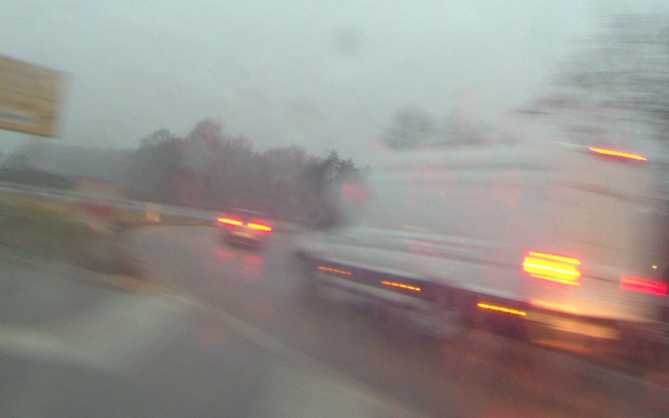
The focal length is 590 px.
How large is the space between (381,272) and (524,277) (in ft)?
8.96

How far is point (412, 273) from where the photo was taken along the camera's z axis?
8426 mm

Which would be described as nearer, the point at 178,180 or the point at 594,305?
the point at 594,305

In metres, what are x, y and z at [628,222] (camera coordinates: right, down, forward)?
(3.38, 0.14, 6.58)

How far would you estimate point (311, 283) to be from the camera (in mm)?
10820

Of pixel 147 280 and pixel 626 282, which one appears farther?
pixel 147 280

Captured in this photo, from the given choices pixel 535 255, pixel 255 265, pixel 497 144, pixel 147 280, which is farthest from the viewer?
pixel 255 265

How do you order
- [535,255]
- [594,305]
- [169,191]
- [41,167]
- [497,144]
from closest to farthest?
[594,305] → [535,255] → [497,144] → [41,167] → [169,191]

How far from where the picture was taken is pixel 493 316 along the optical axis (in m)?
6.79

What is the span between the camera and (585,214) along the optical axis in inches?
246

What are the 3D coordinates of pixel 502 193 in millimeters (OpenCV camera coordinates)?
(2112, -184, 7265)

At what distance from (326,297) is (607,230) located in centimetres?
505

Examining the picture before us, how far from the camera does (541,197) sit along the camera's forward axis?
6.74m

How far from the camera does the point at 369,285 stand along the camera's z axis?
9.16 metres

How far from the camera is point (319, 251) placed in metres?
10.8

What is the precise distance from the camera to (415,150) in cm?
881

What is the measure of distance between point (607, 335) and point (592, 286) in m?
0.56

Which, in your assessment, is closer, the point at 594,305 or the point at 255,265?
the point at 594,305

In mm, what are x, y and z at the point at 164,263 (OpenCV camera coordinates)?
(-2860, 876, 10096)

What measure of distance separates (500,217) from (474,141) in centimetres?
110

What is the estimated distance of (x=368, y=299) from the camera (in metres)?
9.01

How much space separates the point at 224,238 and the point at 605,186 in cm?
1775

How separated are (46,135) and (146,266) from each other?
7279 millimetres
